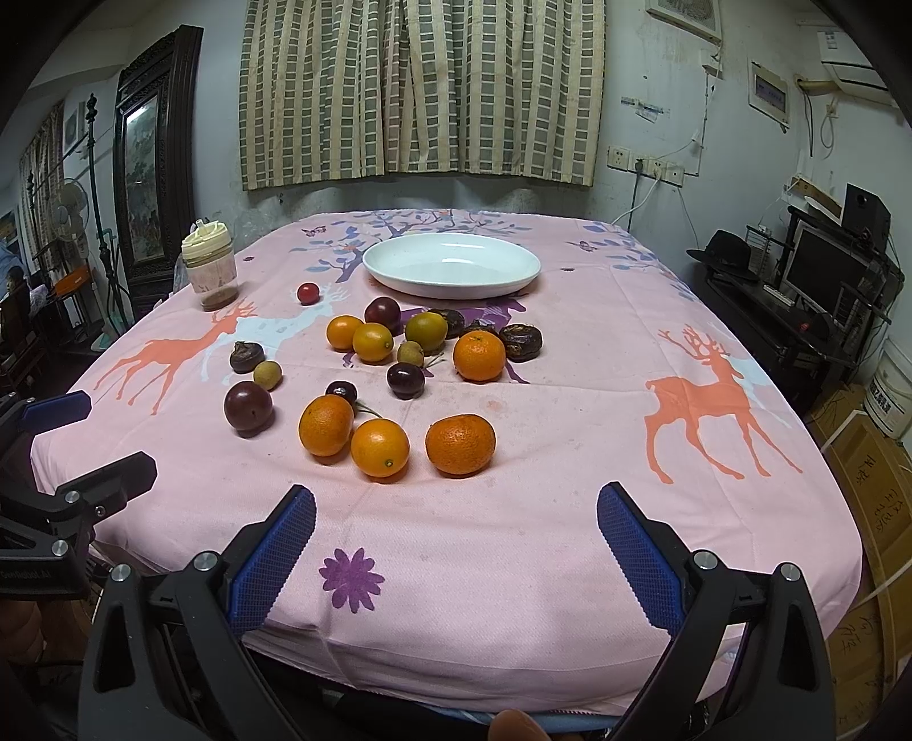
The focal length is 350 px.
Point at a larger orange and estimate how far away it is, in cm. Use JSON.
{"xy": [378, 443], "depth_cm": 20.8}
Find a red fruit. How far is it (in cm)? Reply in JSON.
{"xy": [308, 292], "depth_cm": 42.3}
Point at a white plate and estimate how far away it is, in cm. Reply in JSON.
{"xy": [451, 266], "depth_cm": 52.1}
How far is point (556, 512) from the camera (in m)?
0.194
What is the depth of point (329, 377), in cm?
30.3
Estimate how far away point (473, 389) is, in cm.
29.6
